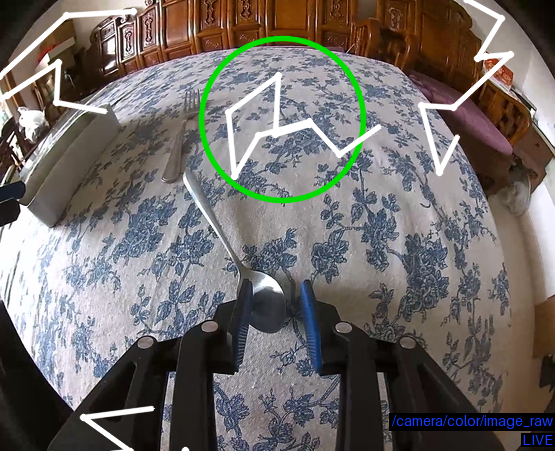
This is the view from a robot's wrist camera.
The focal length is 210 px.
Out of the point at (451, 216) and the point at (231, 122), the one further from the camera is the point at (231, 122).
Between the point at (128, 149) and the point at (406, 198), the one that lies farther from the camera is the point at (128, 149).
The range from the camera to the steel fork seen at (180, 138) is 8 inches.
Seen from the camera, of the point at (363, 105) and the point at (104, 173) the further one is the point at (363, 105).
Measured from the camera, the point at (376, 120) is 9 inches away.
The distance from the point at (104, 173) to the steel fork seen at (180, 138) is 4 inches.
